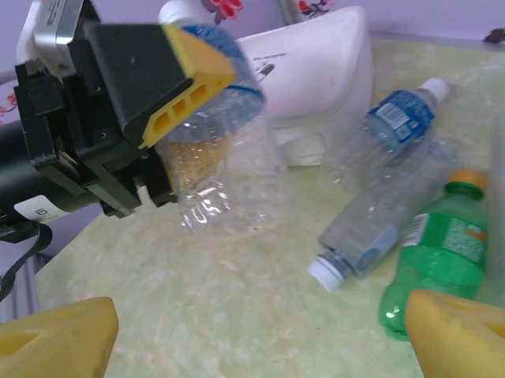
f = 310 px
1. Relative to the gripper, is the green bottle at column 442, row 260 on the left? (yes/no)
no
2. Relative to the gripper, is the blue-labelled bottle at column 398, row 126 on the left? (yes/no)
no
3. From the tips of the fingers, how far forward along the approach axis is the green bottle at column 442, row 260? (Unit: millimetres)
114
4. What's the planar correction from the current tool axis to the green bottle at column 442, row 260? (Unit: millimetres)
137 to the right; 70 down
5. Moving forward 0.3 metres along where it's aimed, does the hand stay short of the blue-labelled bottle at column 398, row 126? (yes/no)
no
